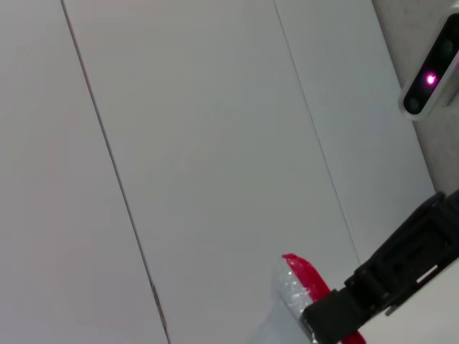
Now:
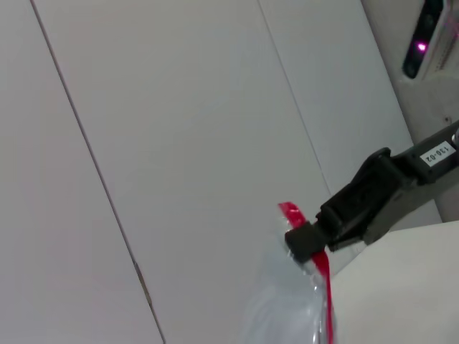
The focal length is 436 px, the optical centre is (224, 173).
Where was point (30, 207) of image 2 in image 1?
[55, 224]
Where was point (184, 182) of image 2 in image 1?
[204, 206]
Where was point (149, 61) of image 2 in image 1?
[177, 85]
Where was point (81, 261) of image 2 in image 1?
[100, 280]
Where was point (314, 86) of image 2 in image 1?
[335, 116]
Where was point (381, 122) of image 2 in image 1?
[400, 155]
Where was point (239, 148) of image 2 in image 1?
[259, 175]
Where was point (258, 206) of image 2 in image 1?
[275, 234]
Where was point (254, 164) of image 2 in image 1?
[273, 191]
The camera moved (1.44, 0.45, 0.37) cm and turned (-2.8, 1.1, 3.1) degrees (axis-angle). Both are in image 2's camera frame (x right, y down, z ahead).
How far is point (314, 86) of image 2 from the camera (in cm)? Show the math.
Same point in image 1: (335, 116)
Lens distortion: small
Without the rotation = (335, 116) rotated by (2.8, -1.1, -3.1) degrees = (323, 89)
Parallax in x = 323 - 314 = 9 px, too small to triangulate
Depth by eye ~ 70.1 cm
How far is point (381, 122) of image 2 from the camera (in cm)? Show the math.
Same point in image 1: (400, 155)
Lens distortion: small
Without the rotation = (400, 155) rotated by (2.8, -1.1, -3.1) degrees = (389, 125)
Parallax in x = 389 - 381 = 8 px, too small to triangulate
Depth by eye ~ 80.5 cm
